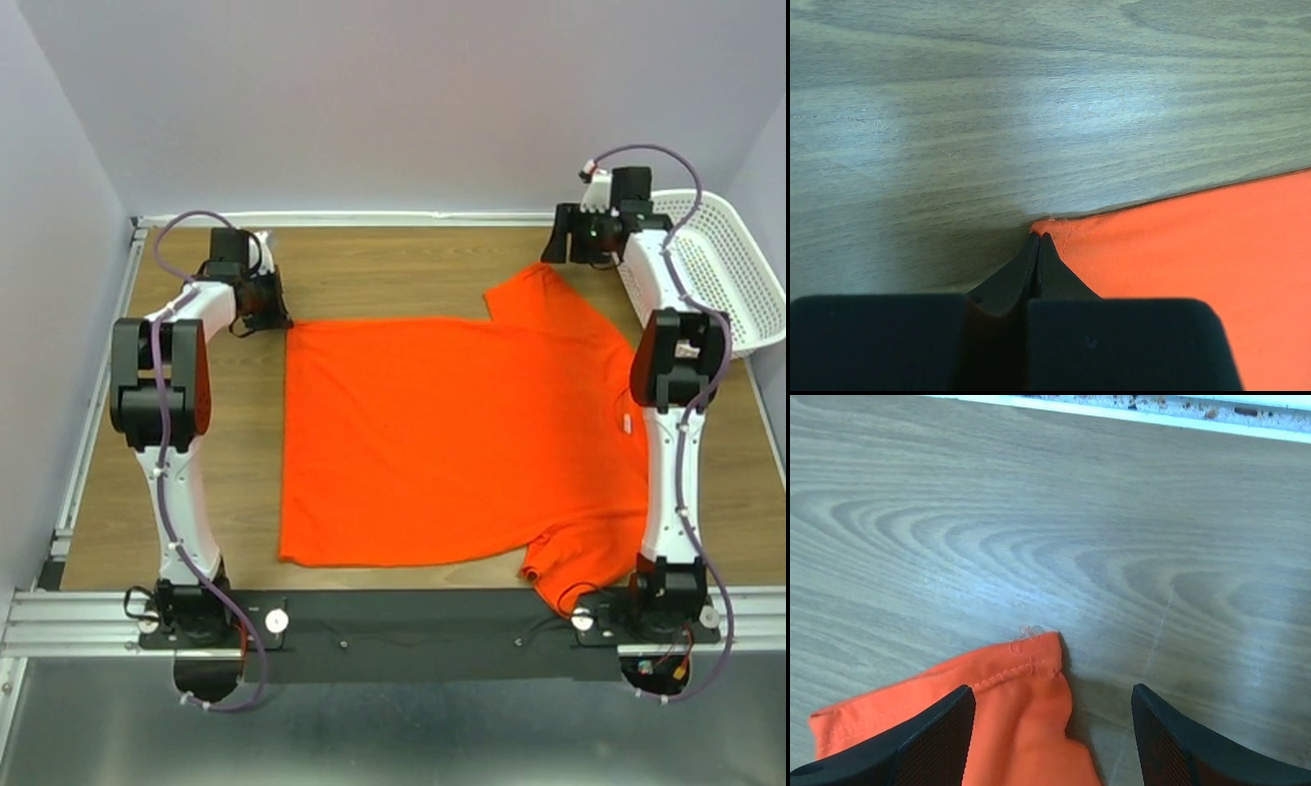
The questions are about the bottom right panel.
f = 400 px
How far are the fingers' ends from the white rail near (1196, 419) in millimeters? Just the number.
Answer:
121
